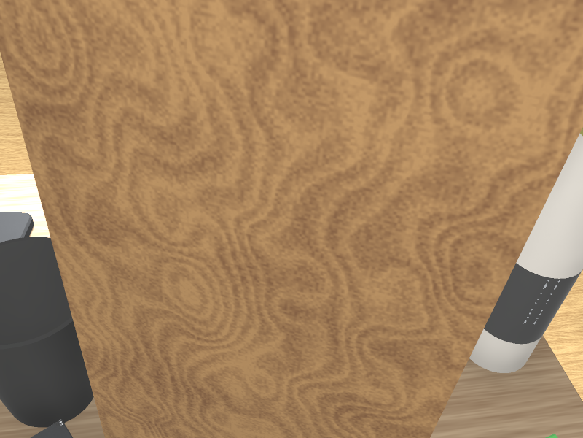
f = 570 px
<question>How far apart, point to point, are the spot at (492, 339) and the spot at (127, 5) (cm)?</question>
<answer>38.5 centimetres.</answer>
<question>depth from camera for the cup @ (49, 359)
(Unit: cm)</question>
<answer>34.6 centimetres.</answer>
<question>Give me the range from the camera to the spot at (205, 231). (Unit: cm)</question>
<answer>21.8 centimetres.</answer>
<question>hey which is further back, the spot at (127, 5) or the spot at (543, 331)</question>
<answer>The spot at (543, 331).</answer>
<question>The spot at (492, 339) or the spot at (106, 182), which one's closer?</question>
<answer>The spot at (106, 182).</answer>
